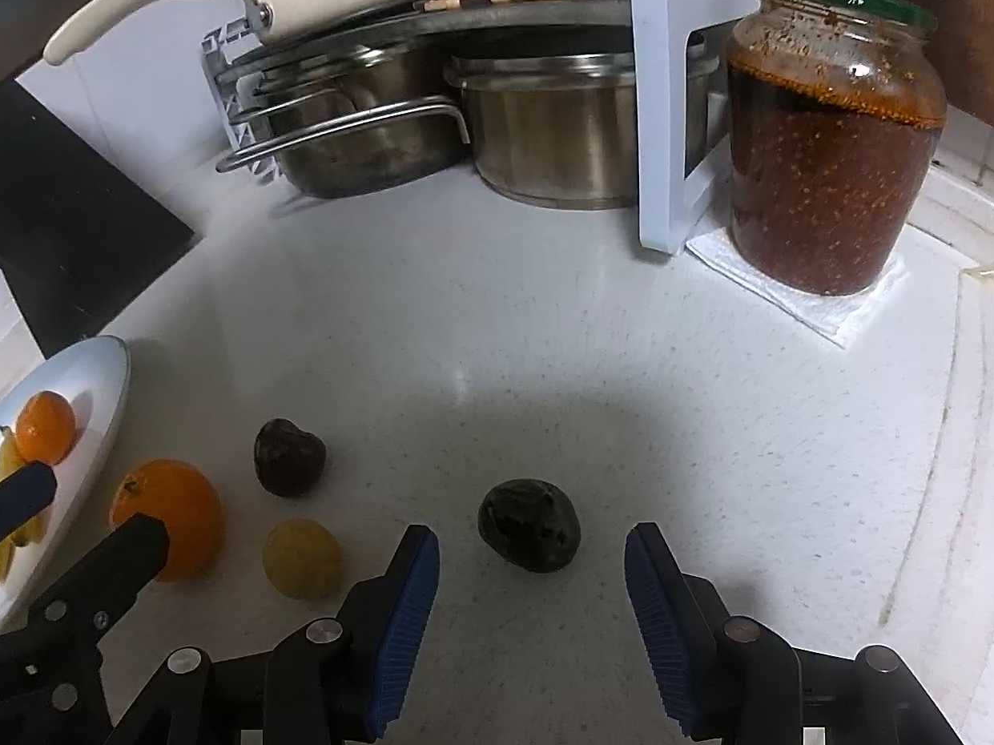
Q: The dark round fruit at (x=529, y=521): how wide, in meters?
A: 0.030 metres.
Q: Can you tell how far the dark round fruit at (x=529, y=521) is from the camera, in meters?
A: 0.131 metres.
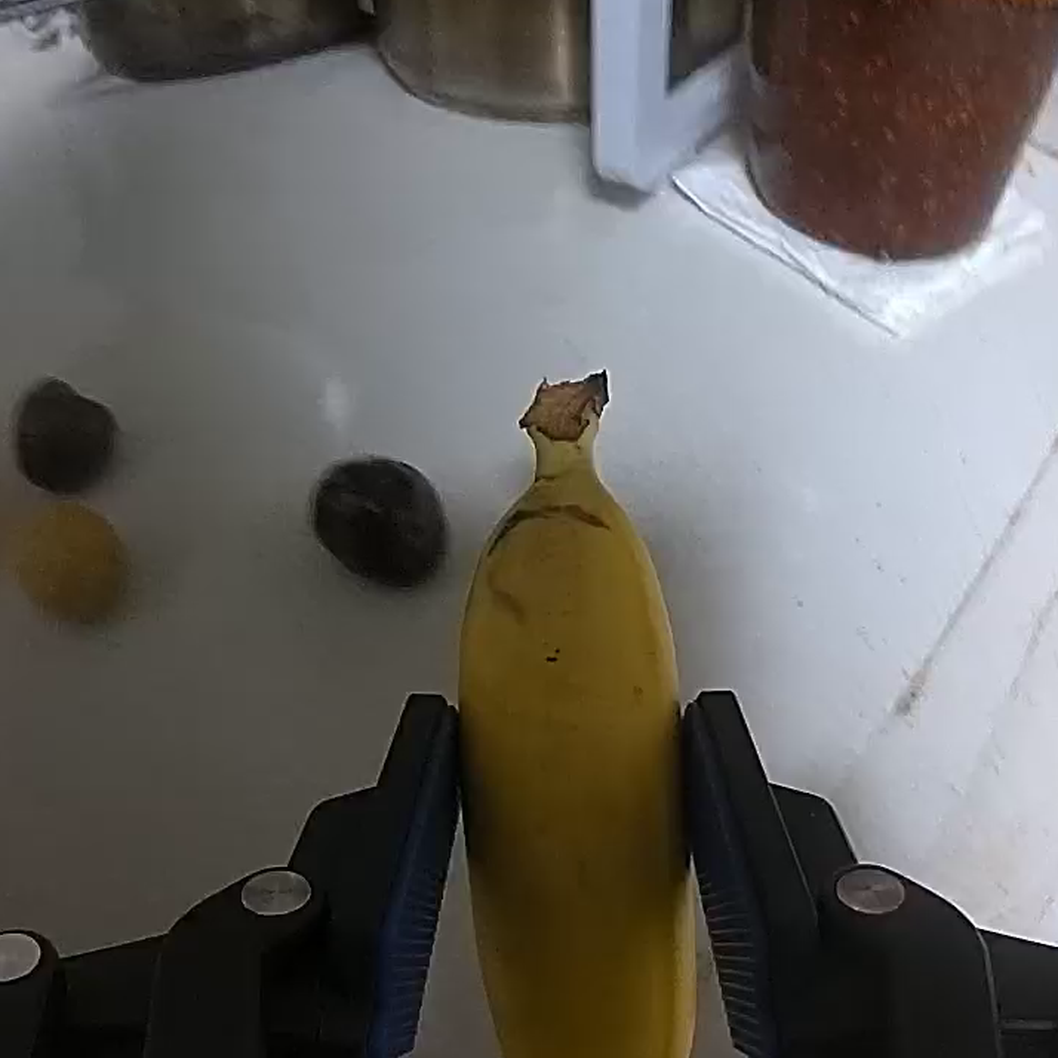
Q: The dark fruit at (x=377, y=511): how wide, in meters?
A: 0.029 metres.
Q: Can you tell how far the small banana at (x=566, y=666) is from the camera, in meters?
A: 0.113 metres.
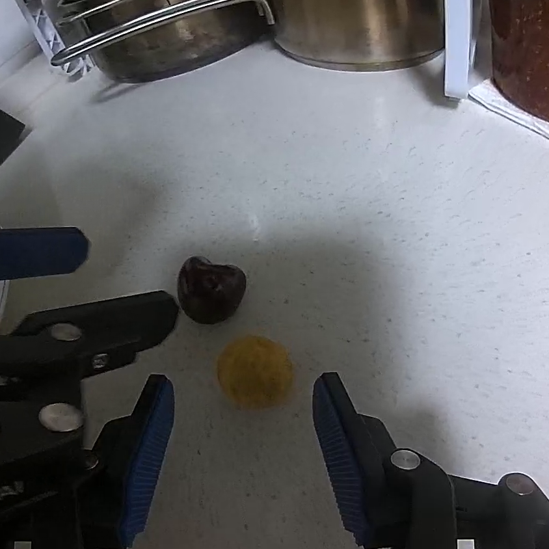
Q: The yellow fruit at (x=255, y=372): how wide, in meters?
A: 0.027 metres.
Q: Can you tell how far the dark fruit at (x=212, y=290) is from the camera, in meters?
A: 0.157 metres.
